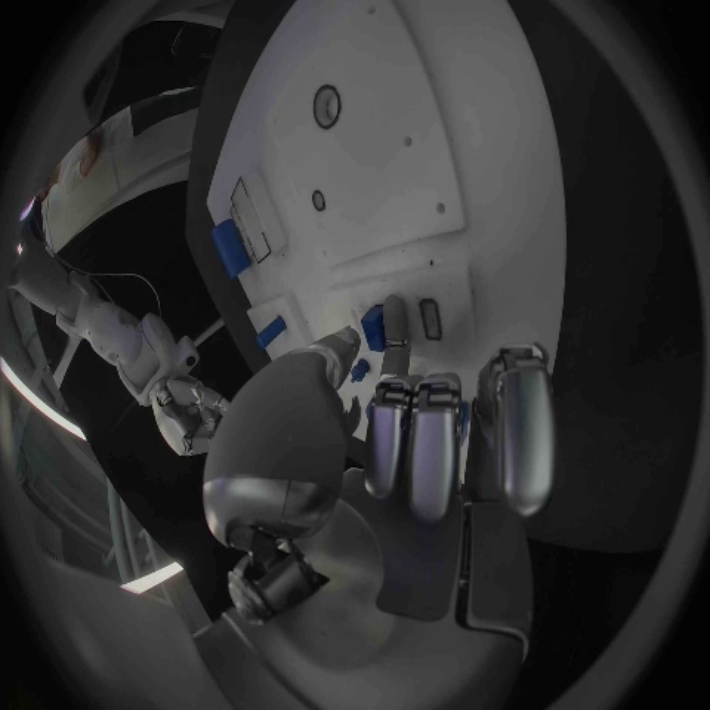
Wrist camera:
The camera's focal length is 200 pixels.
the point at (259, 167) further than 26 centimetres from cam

no

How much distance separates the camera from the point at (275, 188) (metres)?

roughly 0.153 metres

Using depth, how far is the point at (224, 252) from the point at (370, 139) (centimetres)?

roughly 22.3 centimetres

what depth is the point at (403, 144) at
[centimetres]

roughly 7.7 centimetres

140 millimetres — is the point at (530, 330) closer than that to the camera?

yes

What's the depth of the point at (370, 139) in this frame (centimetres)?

roughly 8.4 centimetres

